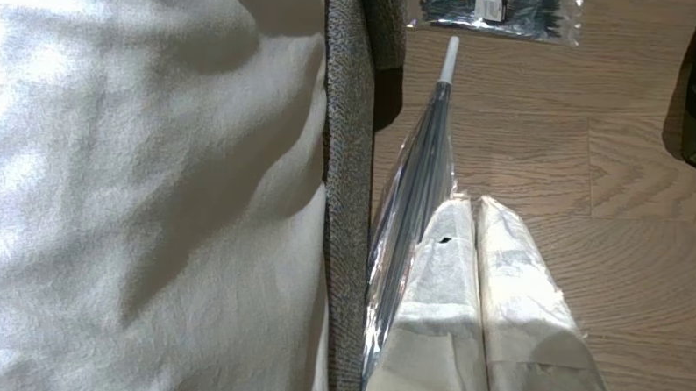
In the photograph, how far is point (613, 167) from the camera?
2.212ft

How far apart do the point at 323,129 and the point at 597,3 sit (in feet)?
1.857

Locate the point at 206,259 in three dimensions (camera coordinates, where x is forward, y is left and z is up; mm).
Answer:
(199, 48, -23)

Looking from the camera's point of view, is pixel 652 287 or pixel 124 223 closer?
pixel 124 223

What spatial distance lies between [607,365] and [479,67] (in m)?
0.406

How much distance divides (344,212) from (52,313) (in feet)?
0.943

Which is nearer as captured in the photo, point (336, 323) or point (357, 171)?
point (336, 323)

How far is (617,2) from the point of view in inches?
29.21

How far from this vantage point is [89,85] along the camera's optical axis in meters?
0.156

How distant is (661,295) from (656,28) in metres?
0.356

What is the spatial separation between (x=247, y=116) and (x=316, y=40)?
0.389ft

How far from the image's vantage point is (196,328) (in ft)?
0.605

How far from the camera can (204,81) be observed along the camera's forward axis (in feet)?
0.658

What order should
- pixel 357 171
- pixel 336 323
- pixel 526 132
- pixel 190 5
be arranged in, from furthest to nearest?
pixel 526 132
pixel 357 171
pixel 336 323
pixel 190 5

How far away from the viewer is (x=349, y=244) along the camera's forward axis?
0.433 m

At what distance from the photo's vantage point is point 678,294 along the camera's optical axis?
2.015 feet

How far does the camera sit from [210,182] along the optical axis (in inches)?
7.98

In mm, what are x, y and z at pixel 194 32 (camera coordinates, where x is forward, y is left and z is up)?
(194, 48, 52)

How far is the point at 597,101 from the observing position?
0.704m

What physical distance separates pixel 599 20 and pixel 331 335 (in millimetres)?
605

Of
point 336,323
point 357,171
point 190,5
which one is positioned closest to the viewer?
point 190,5

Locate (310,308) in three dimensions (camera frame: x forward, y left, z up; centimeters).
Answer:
(28.3, 1.8, -5.7)
